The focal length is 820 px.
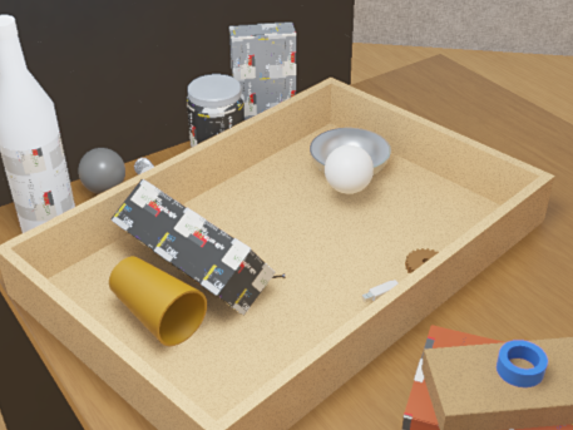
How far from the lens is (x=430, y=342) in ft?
2.958

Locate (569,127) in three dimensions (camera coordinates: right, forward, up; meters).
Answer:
(0.457, 1.334, 0.141)

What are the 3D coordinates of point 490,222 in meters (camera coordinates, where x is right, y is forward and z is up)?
(0.251, 1.011, -0.010)

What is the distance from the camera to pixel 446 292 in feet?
3.280

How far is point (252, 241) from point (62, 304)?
293 mm

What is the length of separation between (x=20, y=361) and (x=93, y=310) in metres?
0.799

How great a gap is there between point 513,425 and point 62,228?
0.585 meters

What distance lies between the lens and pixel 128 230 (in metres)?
1.022

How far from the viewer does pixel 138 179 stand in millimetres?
1091

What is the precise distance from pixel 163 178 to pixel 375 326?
0.387 metres

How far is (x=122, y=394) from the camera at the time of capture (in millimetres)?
882

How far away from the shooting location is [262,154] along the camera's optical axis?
1.253m

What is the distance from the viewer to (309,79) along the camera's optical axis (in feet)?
5.809

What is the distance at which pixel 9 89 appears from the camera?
38.59 inches

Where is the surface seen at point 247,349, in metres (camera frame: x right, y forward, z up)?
(-0.045, 0.940, -0.156)

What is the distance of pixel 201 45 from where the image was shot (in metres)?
1.569
